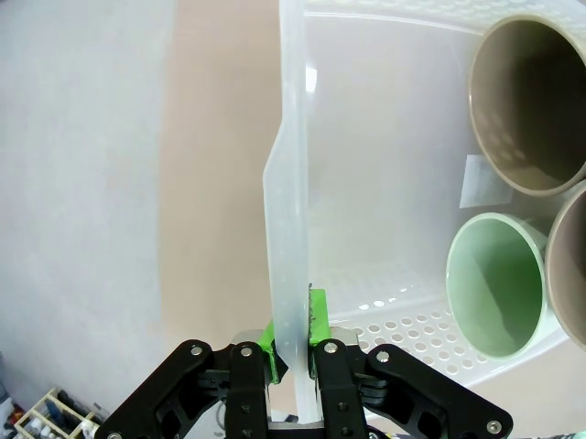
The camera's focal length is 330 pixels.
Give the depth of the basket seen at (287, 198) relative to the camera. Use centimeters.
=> ~9.4 cm.
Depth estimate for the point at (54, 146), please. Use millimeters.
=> ~1365 mm.
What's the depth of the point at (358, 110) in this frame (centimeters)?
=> ~17.5 cm.
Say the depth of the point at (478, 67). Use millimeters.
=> ~147 mm.
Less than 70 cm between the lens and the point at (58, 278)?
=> No.
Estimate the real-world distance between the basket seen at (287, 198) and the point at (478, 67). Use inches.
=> ~5.5 in.
